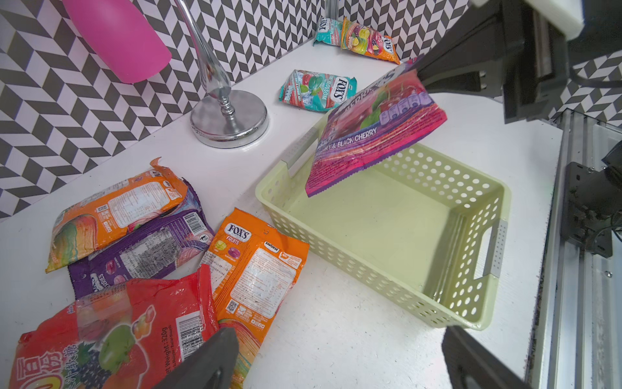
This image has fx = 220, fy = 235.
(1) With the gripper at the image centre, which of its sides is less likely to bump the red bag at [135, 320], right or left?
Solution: right
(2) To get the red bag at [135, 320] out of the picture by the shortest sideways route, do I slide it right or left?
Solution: left
